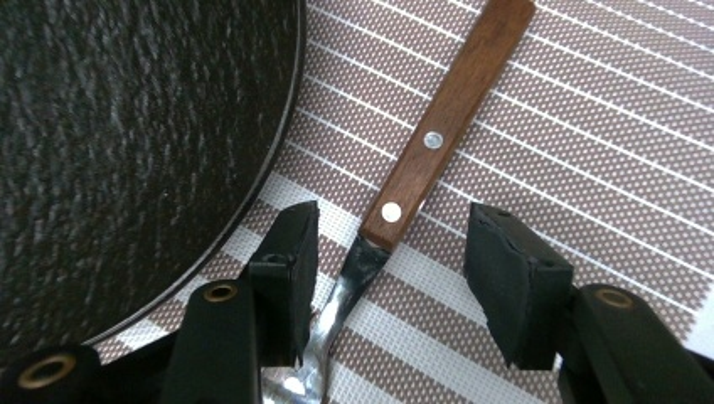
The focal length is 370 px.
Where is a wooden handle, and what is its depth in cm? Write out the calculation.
Pixel: (499, 29)
Opposite edges: (428, 108), (465, 129)
Apparent size = sqrt((465 - 428)^2 + (129 - 108)^2) = 43 px
True size: about 1.4 cm
Distance = focal length * true size / apparent size = 370 * 1.4 / 43 = 12.0 cm
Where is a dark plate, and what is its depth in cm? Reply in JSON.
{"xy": [150, 85], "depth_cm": 13.3}
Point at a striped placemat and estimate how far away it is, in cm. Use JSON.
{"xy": [586, 152], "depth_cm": 12.6}
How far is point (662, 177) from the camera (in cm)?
12.2
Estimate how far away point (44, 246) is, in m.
0.126
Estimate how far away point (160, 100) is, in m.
0.131
